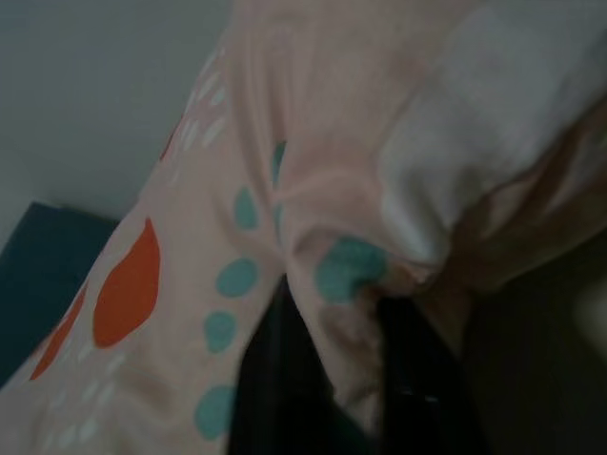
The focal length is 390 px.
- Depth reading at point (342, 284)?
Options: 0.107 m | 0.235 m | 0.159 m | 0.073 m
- 0.073 m
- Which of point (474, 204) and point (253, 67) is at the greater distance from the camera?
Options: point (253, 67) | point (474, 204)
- point (253, 67)
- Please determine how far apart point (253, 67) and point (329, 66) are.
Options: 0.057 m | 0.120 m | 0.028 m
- 0.057 m
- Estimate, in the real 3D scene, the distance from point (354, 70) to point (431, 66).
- 0.016 m
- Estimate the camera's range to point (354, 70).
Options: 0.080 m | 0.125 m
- 0.080 m
